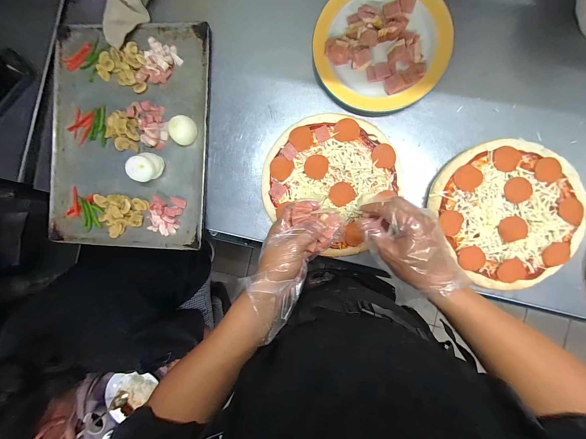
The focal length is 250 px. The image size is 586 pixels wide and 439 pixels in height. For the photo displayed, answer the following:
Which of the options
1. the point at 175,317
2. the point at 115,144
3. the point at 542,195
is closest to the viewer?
the point at 542,195

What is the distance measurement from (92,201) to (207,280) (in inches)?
24.21

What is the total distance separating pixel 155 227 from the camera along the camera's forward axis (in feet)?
1.63

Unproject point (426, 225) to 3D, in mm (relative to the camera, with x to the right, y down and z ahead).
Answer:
(167, 7, 311)

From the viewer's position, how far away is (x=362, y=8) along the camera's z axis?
1.474 ft

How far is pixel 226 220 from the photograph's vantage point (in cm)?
50.3

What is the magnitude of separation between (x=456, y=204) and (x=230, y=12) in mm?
583

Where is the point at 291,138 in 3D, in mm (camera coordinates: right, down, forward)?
(-3, -153, 471)

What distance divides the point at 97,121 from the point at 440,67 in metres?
0.69

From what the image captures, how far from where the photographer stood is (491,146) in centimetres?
43.5

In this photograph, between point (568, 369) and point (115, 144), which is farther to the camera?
point (115, 144)

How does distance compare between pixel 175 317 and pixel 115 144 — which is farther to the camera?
pixel 175 317

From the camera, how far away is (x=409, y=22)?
1.529 ft

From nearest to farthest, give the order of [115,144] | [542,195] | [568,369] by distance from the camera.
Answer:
1. [568,369]
2. [542,195]
3. [115,144]

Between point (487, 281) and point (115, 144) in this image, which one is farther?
point (115, 144)

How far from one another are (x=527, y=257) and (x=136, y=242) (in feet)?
2.40

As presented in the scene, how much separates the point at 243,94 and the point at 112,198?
1.132 feet

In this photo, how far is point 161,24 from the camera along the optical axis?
1.681 feet

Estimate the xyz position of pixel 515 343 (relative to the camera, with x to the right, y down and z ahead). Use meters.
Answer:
(0.253, 0.141, 0.283)

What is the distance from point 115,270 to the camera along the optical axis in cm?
70.0

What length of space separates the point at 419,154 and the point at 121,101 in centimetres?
61.6

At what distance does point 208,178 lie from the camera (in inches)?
19.84

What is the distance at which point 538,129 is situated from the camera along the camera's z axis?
45.1cm
